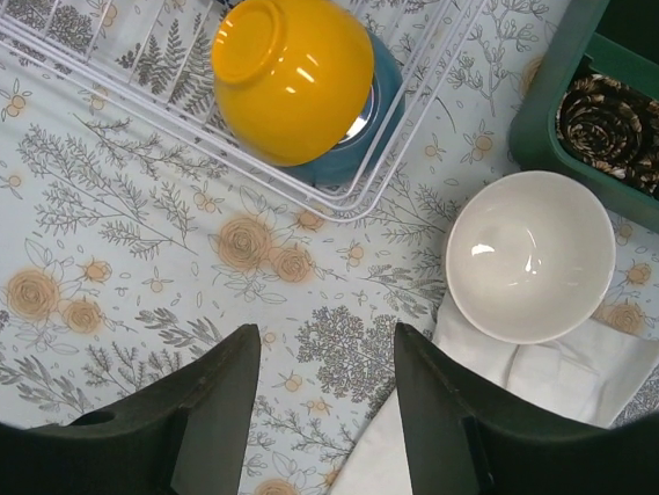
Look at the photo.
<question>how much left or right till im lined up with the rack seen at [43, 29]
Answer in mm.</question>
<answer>210 left</answer>
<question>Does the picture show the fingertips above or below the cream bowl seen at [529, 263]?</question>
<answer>below</answer>
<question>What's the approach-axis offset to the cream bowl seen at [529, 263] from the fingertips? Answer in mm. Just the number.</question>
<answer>160</answer>
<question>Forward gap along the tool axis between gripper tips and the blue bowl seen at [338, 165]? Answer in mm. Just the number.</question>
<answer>171</answer>
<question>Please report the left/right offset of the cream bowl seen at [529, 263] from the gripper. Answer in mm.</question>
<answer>160 right</answer>
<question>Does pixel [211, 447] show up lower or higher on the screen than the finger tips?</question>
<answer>lower</answer>
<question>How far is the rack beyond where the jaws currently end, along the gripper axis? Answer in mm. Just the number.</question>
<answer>267</answer>
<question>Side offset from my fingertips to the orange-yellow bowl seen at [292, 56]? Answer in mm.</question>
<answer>21 left</answer>
